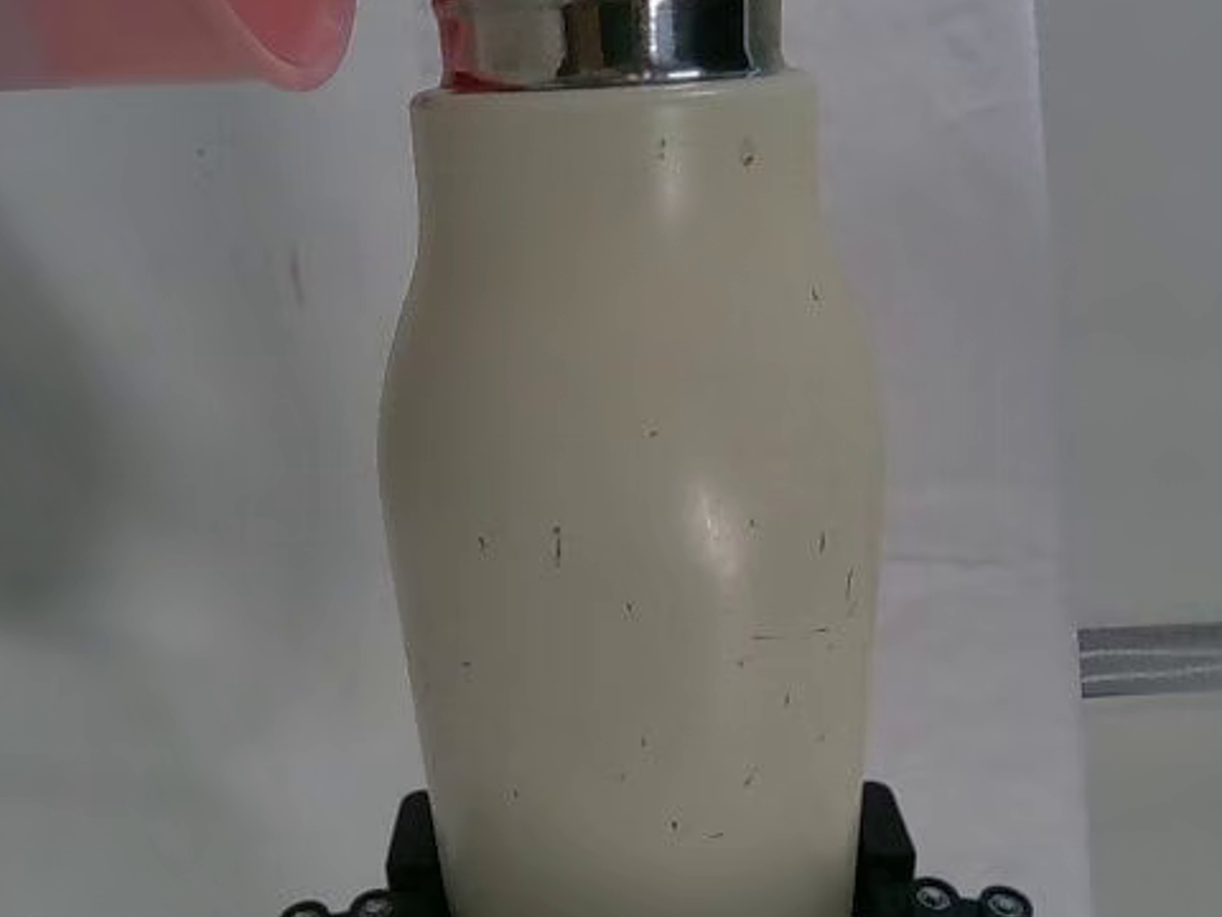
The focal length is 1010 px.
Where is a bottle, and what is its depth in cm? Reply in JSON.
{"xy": [632, 426], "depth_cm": 11.0}
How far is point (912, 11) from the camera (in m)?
0.51
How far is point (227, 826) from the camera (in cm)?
25.2
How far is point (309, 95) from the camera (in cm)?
34.5
